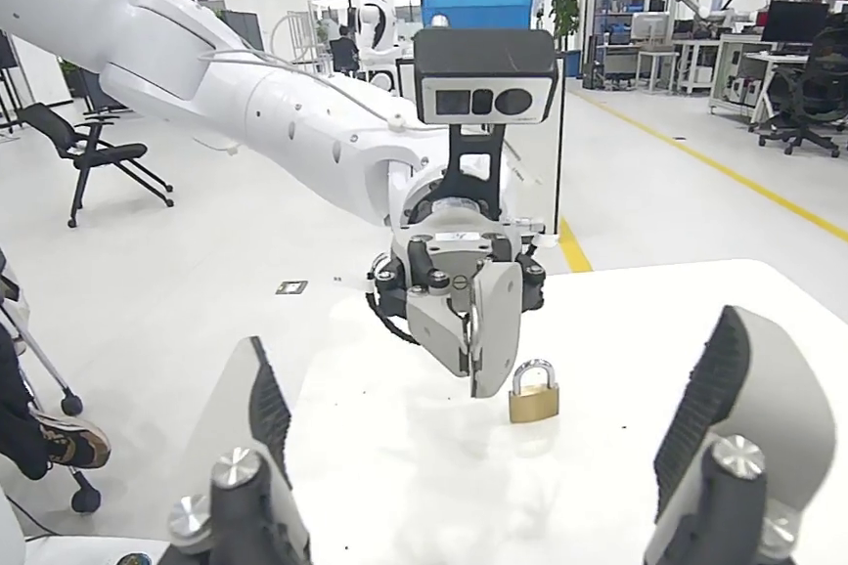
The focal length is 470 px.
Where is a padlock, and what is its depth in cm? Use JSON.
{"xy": [534, 394], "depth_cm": 40.7}
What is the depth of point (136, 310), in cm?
218.7
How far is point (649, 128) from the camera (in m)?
4.716
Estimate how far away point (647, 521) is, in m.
0.329
